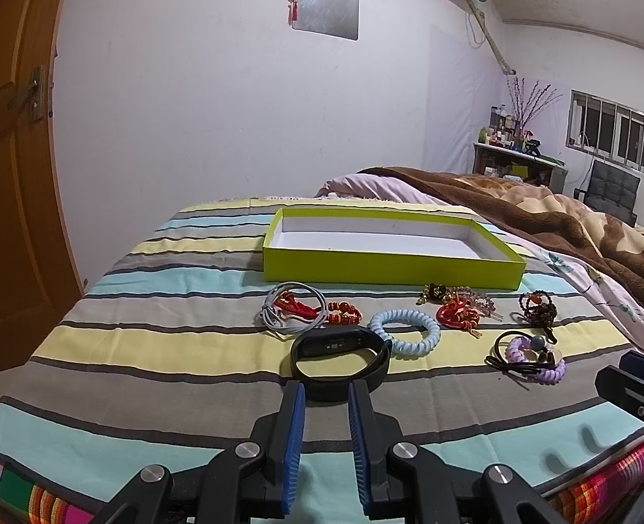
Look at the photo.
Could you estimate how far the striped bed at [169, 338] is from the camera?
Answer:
~21.3 cm
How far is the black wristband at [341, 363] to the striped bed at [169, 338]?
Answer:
~13.0 cm
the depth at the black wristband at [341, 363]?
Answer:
~19.8 cm
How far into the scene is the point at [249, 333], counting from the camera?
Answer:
~22.5 cm
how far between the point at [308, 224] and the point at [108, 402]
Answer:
~32.9 cm
